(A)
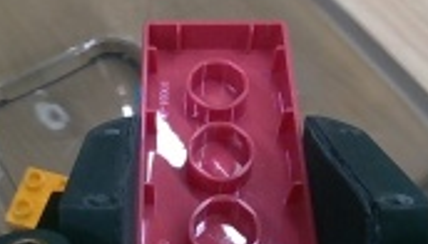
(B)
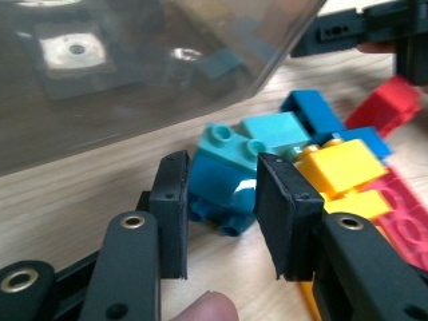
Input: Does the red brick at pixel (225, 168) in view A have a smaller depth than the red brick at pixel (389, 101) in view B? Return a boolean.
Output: true
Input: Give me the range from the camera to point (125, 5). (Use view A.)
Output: 0.342 m
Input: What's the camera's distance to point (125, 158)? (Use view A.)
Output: 0.085 m
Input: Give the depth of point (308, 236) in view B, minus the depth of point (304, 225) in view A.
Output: -0.021 m
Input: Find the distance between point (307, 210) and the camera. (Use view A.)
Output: 0.096 m
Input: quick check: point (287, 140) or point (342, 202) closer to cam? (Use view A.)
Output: point (342, 202)
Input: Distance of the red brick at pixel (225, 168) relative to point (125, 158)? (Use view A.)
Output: 0.024 m
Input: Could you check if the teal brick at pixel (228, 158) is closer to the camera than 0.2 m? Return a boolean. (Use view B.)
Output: true
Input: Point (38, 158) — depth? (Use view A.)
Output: 0.300 m
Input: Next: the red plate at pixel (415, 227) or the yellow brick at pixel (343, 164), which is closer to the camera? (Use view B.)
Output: the yellow brick
